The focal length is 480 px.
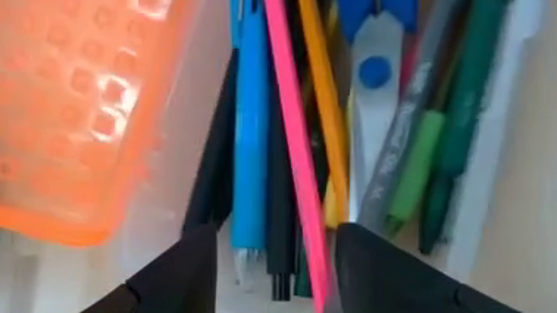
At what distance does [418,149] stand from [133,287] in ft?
0.327

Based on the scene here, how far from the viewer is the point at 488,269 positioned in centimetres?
14.7

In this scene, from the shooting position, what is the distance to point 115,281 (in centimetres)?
23.0

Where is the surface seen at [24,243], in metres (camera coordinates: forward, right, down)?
(0.285, -0.160, 0.055)

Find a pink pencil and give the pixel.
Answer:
[293, 116]

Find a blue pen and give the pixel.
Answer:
[250,116]

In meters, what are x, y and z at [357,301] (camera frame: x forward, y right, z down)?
(0.091, 0.015, 0.028)

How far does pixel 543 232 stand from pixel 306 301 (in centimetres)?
7.8

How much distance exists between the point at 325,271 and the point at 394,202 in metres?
0.029

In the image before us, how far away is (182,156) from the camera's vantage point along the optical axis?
22.8 centimetres

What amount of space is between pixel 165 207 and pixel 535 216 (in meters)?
0.154

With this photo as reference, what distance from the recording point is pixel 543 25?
0.162 m

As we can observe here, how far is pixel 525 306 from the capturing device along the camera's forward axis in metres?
0.139

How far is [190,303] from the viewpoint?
0.237ft

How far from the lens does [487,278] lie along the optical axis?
14.7 cm

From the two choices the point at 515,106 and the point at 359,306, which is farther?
the point at 515,106

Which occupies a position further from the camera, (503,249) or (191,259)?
(503,249)

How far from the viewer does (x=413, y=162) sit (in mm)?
144

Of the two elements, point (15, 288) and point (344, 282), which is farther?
point (15, 288)
